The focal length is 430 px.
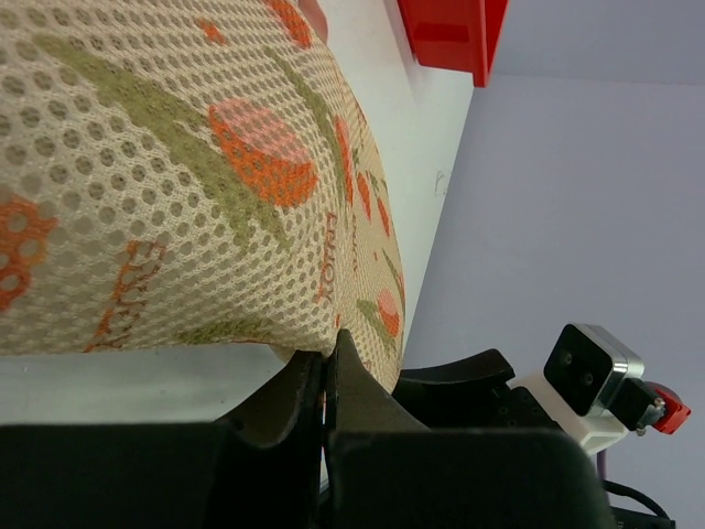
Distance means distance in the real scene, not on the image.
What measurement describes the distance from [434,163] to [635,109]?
415 millimetres

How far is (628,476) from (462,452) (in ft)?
2.616

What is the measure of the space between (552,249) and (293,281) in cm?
74.6

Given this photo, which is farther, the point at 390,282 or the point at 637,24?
the point at 637,24

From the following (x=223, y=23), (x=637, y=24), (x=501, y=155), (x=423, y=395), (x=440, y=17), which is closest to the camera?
(x=223, y=23)

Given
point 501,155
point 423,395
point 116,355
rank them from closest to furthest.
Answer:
point 116,355 → point 423,395 → point 501,155

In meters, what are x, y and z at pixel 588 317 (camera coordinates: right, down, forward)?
(0.392, 0.076, 0.710)

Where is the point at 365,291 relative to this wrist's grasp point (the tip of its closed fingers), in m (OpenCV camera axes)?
(0.013, -0.017, 0.009)

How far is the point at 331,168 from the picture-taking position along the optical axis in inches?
4.28

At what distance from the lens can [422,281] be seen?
801 mm

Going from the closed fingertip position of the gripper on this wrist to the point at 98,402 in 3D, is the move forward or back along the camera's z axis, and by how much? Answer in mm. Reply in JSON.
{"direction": "forward", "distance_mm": 32}

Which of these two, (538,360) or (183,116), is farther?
(538,360)

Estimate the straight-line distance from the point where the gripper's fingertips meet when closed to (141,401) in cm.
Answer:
11.0

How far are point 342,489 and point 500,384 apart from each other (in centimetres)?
24.9

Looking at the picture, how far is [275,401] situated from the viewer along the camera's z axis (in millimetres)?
91

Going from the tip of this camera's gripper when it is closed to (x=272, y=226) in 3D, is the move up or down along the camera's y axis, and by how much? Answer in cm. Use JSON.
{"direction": "up", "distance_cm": 3.4}

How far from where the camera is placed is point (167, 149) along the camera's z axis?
68 millimetres

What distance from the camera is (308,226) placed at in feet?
0.322

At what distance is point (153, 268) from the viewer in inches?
2.70

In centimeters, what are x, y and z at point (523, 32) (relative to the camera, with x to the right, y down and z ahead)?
(28.7, -40.1, 71.1)

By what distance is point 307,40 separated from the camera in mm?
113

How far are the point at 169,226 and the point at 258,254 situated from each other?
0.020 metres

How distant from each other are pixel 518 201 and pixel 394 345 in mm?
684

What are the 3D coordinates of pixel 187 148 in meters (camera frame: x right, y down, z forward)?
(-0.027, -0.020, 0.071)

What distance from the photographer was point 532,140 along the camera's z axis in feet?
2.604

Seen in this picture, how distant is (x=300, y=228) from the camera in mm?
95

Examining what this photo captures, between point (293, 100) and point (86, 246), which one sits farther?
point (293, 100)
